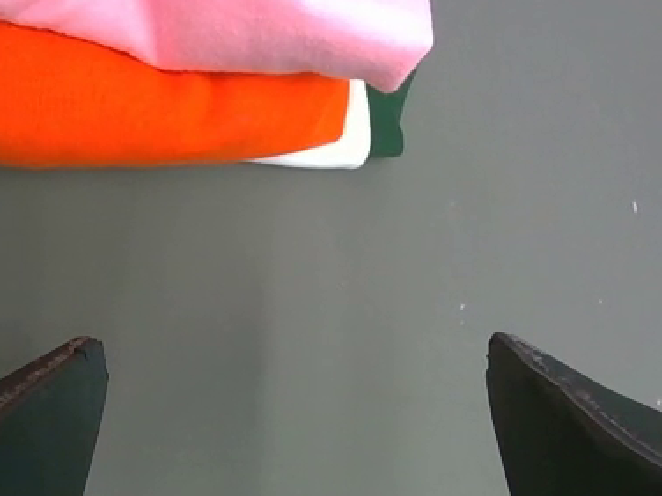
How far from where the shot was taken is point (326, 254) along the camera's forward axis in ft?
0.844

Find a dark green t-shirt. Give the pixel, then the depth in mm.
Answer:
(389, 118), 287 mm

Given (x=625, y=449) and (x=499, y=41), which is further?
(x=499, y=41)

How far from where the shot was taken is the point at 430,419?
0.271 m

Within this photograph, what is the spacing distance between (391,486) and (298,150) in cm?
12.8

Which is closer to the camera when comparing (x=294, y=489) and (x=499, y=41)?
(x=294, y=489)

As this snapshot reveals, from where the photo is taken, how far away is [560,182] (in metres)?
0.353

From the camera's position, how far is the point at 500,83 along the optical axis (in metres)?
0.339

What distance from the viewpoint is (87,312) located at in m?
0.200

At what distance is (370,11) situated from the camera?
0.530 ft

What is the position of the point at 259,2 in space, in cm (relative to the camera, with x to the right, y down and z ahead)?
(-1.6, -5.6, 15.6)

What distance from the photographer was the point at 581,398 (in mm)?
106

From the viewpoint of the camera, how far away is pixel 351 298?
0.260 m

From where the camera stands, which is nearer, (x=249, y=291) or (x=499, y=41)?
(x=249, y=291)

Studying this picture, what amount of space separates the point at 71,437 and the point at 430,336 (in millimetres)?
179

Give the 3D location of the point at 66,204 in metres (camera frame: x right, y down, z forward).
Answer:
(-0.080, -0.013, 0.202)

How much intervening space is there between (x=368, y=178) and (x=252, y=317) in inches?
3.12

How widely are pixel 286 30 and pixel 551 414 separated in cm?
10.2

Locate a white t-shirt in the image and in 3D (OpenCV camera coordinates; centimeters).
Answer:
[333, 153], at (0.1, -3.3, 24.7)
